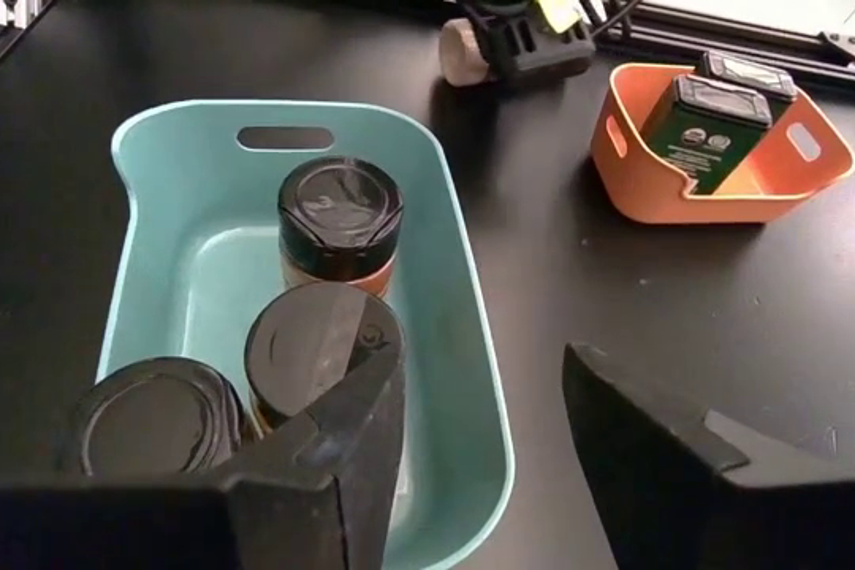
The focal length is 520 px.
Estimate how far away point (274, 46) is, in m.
0.394
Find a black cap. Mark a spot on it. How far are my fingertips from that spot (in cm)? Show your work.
Where the fingertips would meet: at (479, 373), depth ≈ 10.9 cm
Black cap: at (341, 198), depth ≈ 17.8 cm
Ahead = object depth − fingertip depth = 17.8 − 10.9 = 6.9 cm
Right of the fingertips ≈ -4.1 cm
Down from the fingertips ≈ -4.8 cm
Total distance = √(ahead² + right² + down²) = √(6.9² + (-4.1)² + (-4.8)²) = 9.4 cm
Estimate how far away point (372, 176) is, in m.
0.186
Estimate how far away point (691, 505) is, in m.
0.062
